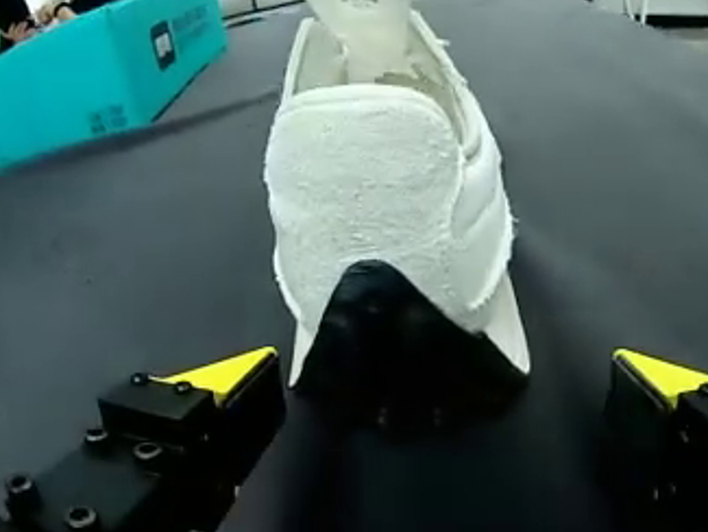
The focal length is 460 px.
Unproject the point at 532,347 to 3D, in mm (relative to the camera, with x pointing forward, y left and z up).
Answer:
(174, -70, -35)

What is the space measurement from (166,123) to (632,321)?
44.8cm

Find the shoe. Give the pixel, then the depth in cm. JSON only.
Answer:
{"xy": [384, 197], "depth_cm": 10.6}

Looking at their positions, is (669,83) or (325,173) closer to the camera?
(325,173)

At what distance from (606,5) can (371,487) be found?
362.6cm

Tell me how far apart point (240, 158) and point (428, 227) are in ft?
0.912

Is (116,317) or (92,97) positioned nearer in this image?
(116,317)

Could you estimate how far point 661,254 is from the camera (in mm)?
190

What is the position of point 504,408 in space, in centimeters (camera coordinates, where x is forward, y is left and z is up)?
(15.9, -5.3, -5.4)

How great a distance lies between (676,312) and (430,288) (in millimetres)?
128

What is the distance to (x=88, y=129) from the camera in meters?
0.446

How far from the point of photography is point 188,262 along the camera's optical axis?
0.860ft

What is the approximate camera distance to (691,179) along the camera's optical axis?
0.225 m

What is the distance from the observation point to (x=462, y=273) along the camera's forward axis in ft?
0.403

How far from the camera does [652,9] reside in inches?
105.15

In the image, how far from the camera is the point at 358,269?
0.113 m

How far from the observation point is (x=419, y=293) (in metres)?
0.117

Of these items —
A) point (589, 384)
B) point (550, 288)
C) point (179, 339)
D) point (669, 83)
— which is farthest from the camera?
point (669, 83)
